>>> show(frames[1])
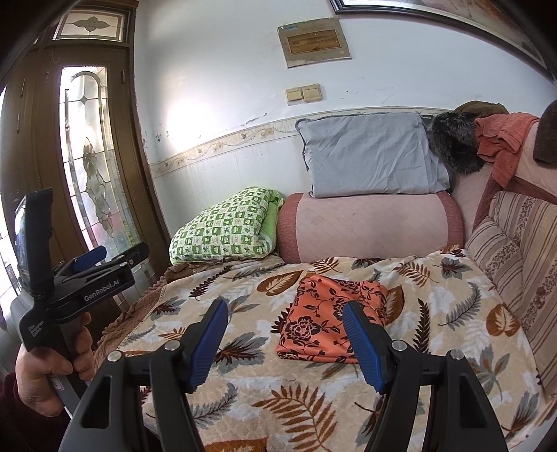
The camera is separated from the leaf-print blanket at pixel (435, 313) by forty-three centimetres.
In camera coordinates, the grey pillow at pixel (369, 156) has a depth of seventy-nine centimetres.
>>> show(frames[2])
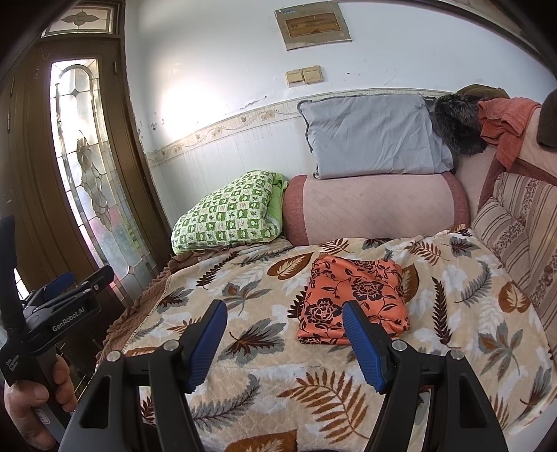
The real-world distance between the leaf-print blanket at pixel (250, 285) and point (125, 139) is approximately one hundred eighteen centimetres.
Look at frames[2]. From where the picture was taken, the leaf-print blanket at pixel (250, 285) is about sixty-six centimetres away.
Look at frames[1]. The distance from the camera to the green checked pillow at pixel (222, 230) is eighty-six centimetres.
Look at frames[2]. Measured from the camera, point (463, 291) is forty-one centimetres away.
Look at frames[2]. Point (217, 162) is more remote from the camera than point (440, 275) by sixty-two centimetres.
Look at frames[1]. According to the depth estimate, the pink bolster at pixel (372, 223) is seventy-six centimetres from the camera.
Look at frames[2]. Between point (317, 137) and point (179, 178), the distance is ninety centimetres.
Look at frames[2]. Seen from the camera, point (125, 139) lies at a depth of ninety-one centimetres.
